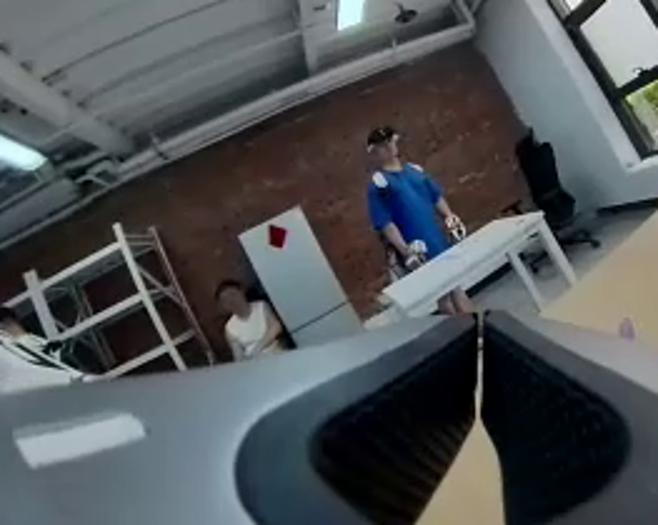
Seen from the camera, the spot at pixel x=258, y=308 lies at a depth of 3.157 m.
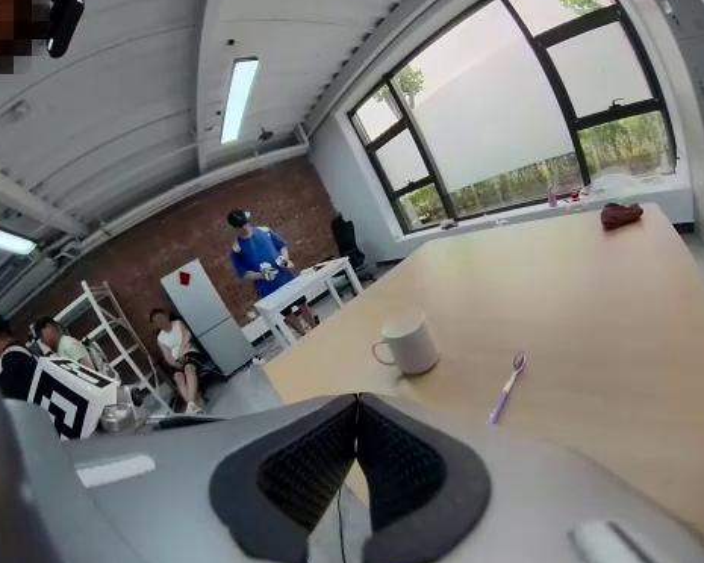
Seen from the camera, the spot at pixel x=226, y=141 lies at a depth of 2.146 m.
